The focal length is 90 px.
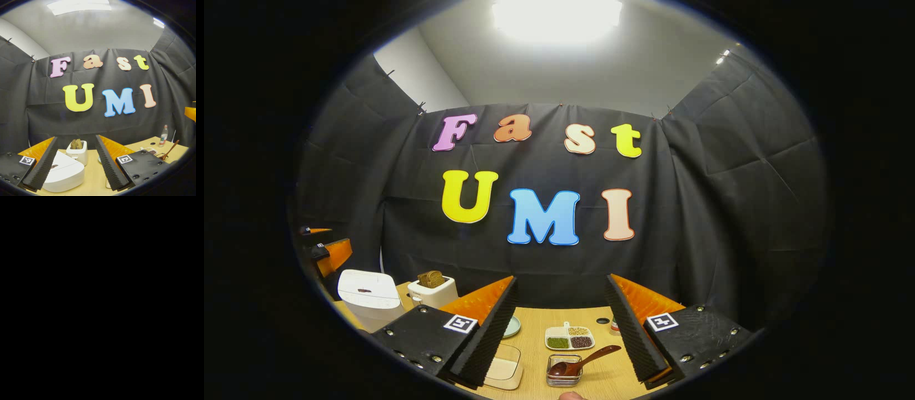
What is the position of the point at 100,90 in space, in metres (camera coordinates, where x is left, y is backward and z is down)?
(-0.027, -0.953, -0.089)

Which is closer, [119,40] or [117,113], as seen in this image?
[117,113]

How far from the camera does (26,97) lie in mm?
855

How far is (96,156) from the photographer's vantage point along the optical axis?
2.061ft

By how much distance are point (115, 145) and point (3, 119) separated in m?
1.000

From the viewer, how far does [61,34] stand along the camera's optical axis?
1.639 metres

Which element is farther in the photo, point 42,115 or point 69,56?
point 69,56

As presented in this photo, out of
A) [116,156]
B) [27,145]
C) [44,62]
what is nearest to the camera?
[116,156]

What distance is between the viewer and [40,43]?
1.728 meters

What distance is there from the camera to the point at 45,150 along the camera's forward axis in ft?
0.259

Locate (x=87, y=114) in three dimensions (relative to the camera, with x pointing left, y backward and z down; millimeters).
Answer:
(106, -892, 196)

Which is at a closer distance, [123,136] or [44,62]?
[123,136]

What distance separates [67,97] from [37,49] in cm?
222.2

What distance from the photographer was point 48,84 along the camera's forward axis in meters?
0.949

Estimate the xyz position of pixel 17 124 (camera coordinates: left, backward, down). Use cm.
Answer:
(87.6, -61.9, 34.8)

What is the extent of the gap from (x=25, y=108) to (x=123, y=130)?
1.204m

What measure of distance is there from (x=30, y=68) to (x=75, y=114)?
1086mm

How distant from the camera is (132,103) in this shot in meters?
0.906

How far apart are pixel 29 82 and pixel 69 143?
1.099 meters

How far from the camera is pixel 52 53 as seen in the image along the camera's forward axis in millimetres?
2330

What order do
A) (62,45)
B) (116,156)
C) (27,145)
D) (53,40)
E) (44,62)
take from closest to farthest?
(116,156), (27,145), (44,62), (53,40), (62,45)

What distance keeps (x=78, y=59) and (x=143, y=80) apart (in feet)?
2.925

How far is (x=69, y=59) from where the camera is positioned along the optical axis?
3.449 ft
